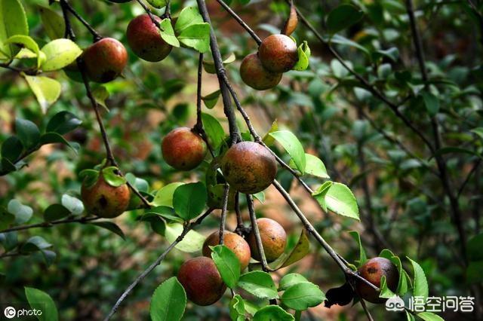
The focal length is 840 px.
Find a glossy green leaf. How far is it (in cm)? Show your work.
Pixel: (226, 264)
Opposite edges: (217, 245), (235, 285)
Size in the image = √((235 - 217)² + (285 - 245)²) = 44 px
Actual size ≈ 2.8 cm
Distance = focal length × actual size / size in the image = 840 × 2.8 / 44 = 53.5 cm
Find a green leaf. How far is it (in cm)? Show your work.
Pixel: (303, 296)
Opposite edges: (281, 298), (324, 294)
Size in the image = √((324 - 281)² + (298 - 294)²) = 43 px
Actual size ≈ 2.8 cm
Distance = focal length × actual size / size in the image = 840 × 2.8 / 43 = 54.7 cm
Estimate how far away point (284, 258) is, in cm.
60.4
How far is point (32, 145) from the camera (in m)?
0.704
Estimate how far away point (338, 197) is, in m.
0.579
